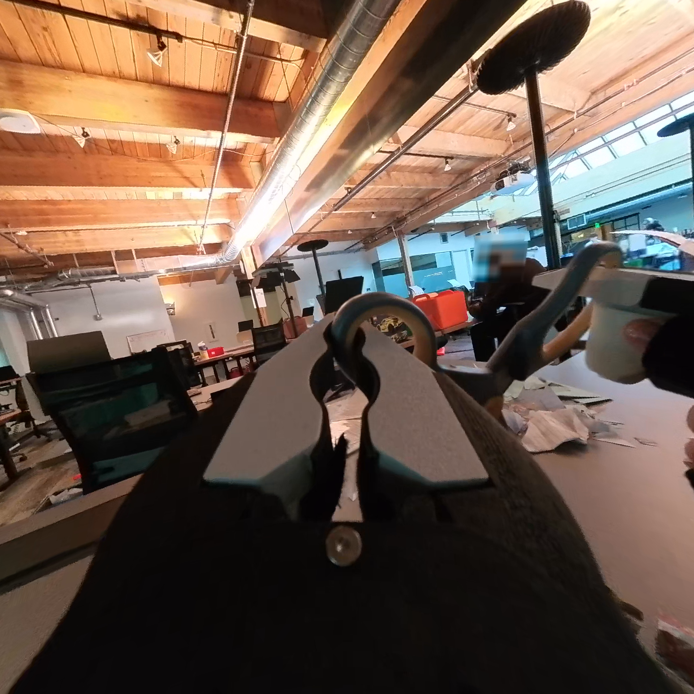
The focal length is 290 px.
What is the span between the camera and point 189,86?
2844 mm

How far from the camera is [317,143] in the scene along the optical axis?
10.076 ft

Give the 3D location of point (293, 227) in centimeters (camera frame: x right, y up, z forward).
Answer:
(-85.8, 191.6, 465.5)

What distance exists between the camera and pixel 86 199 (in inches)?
171.63

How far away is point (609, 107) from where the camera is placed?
439.2cm

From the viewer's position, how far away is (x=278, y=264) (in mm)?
1719

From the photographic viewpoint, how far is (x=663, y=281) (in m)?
0.129

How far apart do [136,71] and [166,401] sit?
3276mm

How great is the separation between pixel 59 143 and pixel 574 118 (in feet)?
22.208

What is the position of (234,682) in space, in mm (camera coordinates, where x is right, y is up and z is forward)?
(-14, -43, 37)

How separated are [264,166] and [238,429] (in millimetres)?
5309

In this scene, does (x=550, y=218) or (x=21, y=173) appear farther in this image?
(x=21, y=173)

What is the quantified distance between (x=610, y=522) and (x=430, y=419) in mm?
246

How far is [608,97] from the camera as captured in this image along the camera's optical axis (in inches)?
162.61

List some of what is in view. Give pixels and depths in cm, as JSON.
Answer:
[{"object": "ceiling strip light", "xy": [259, 210], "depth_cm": 424.4}]

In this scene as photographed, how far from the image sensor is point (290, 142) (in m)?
2.823

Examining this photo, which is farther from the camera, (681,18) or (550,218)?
(681,18)

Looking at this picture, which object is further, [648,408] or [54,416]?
[54,416]
